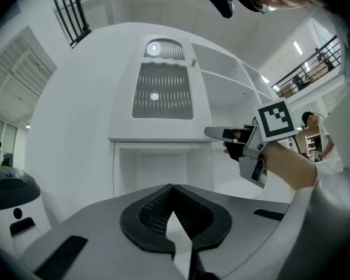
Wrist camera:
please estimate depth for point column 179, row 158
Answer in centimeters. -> 46.0cm
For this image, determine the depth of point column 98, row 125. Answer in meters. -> 0.424m
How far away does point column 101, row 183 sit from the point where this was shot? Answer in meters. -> 0.364m
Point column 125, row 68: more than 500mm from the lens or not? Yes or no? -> no
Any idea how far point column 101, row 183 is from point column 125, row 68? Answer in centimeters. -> 53.8cm
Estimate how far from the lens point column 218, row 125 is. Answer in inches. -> 22.9in
